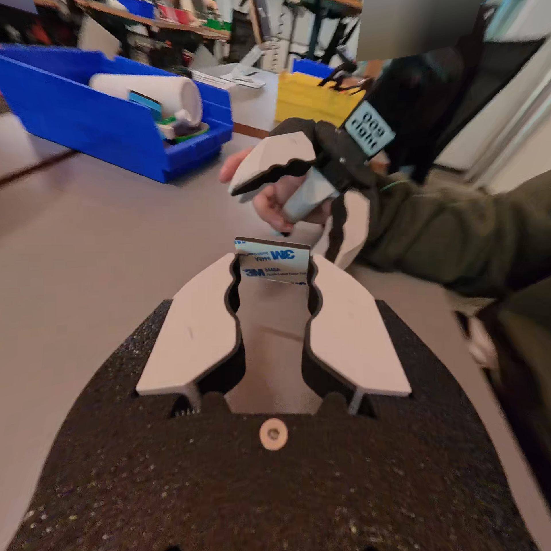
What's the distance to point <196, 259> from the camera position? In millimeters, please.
265 mm.

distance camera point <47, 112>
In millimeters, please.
331 mm.

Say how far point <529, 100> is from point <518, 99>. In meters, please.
0.228 m.

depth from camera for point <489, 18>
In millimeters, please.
1015 mm.

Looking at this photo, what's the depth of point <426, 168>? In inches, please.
38.0 in.

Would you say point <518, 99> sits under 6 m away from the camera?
Yep.

